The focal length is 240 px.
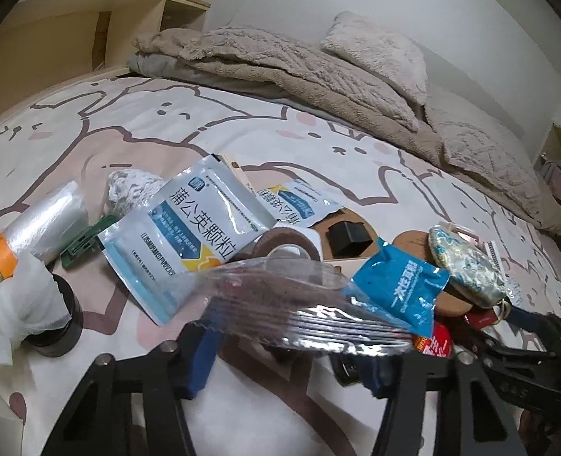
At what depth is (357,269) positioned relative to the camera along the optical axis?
0.499 feet

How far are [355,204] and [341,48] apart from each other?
59.6 centimetres

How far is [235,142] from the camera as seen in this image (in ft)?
0.98

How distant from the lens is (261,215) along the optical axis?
0.15m

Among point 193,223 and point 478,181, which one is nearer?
point 193,223

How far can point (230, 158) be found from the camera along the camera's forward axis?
0.27m

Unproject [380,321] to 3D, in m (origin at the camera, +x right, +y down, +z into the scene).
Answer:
(0.036, 0.033, 0.075)

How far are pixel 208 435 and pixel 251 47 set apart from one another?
2.193ft

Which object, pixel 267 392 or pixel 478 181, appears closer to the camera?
pixel 267 392

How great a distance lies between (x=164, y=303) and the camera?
11.8 centimetres

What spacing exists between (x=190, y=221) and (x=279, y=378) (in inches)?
4.13

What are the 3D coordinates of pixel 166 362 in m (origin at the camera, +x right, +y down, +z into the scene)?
(-0.040, 0.046, 0.065)

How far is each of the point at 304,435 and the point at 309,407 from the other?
0.68 inches

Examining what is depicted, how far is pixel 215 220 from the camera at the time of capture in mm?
141

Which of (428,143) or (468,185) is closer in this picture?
(468,185)

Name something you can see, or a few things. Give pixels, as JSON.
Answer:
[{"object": "clear plastic bag", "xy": [284, 302]}]

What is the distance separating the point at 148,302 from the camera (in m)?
0.12

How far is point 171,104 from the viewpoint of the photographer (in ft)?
1.13
